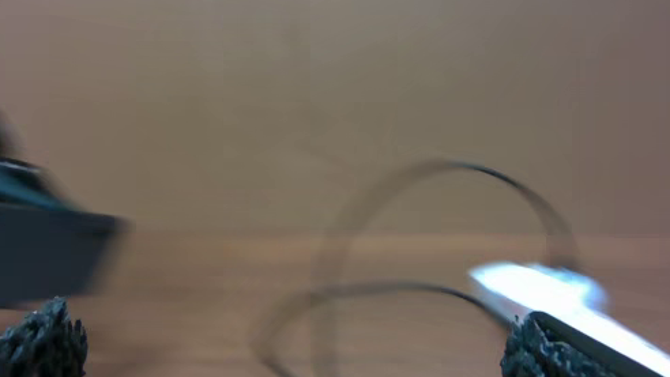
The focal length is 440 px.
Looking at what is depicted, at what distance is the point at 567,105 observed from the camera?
554mm

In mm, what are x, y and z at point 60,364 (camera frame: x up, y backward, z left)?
(-34, -83, 53)

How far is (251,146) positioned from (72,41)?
0.331m

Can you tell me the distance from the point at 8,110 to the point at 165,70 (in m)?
0.325

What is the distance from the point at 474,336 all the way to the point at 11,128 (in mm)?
802

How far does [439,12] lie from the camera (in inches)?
21.46

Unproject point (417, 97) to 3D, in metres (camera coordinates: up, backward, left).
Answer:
(0.120, -0.585, -0.107)

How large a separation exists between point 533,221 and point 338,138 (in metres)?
0.285

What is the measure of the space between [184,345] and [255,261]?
17.4cm

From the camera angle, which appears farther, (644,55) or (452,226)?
(452,226)

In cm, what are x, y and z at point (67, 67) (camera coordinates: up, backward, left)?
(19.5, -67.3, 43.0)

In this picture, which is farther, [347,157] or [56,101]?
[56,101]

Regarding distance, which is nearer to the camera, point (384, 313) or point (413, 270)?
point (384, 313)

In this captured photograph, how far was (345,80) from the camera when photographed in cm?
59.7

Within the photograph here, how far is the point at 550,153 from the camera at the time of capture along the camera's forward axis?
0.576 meters

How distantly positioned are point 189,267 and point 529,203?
0.467 metres

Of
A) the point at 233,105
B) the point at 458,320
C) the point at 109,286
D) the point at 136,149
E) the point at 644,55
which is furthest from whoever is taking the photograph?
the point at 136,149

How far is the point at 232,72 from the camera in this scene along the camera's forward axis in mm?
624

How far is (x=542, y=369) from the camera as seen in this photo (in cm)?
9.1

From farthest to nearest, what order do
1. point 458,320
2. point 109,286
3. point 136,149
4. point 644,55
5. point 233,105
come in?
point 136,149 > point 233,105 > point 109,286 > point 644,55 > point 458,320

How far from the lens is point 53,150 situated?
731 millimetres

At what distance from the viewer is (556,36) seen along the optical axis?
0.529 metres

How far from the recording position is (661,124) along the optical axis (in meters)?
0.541
